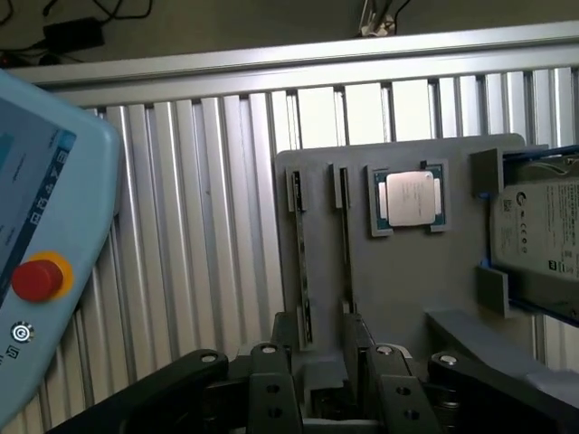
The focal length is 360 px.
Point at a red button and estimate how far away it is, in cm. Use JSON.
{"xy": [37, 279], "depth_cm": 24.9}
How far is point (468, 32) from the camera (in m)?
0.30
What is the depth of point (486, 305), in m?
0.29
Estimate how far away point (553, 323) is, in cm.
30.9
